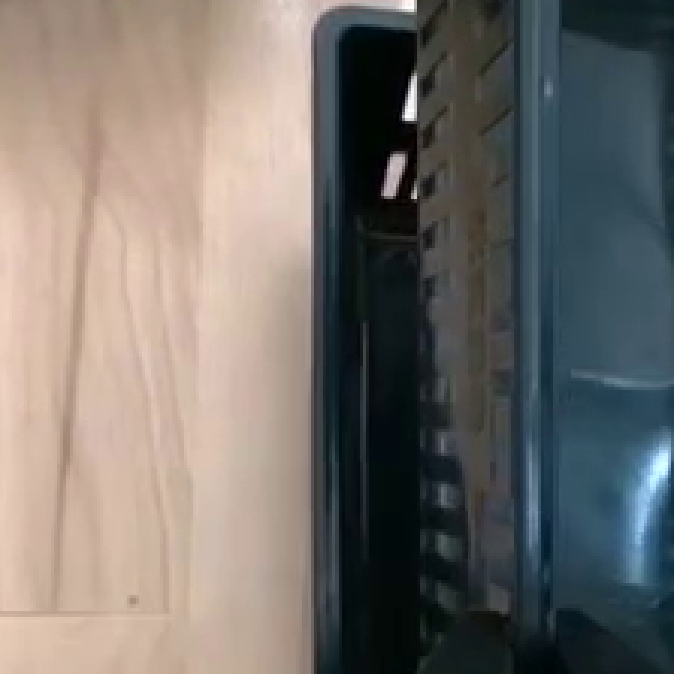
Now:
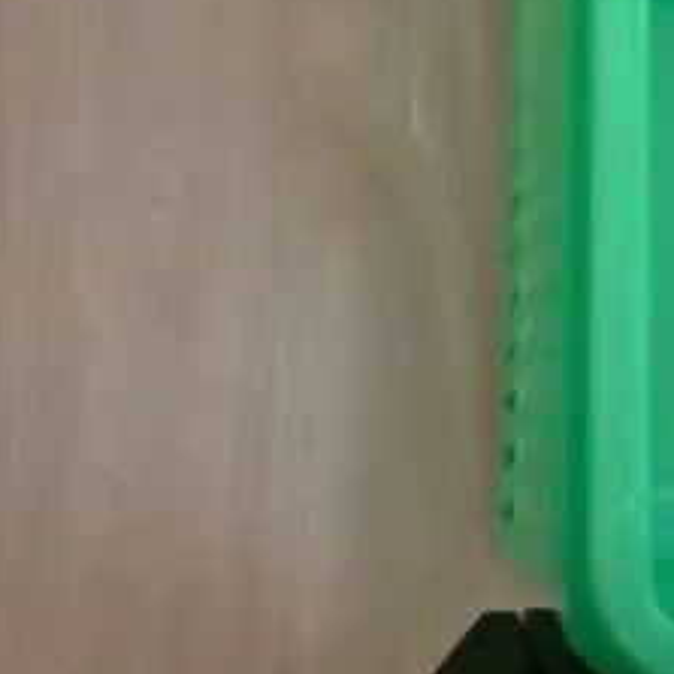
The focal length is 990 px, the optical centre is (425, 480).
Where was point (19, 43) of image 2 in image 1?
out of view
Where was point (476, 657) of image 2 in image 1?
on the gripper
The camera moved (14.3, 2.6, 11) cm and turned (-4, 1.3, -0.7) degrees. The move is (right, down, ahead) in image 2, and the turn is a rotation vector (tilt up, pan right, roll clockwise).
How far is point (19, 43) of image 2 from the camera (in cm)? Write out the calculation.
Same point in image 1: out of view, so can't triangulate
Depth ≈ 12.9 cm
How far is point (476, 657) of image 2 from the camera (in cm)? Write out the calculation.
Same point in image 1: it moves with the camera, so can't triangulate
Depth ≈ 9.2 cm
